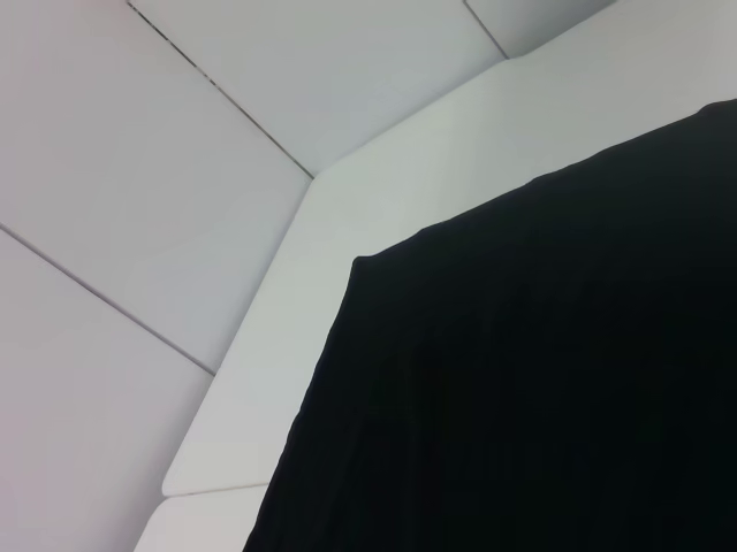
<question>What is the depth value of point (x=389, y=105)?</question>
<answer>100.3 cm</answer>
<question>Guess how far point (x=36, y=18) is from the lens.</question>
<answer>87.9 cm</answer>
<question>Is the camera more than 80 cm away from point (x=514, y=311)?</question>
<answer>No</answer>
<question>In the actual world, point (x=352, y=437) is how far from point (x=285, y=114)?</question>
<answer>59.7 cm</answer>
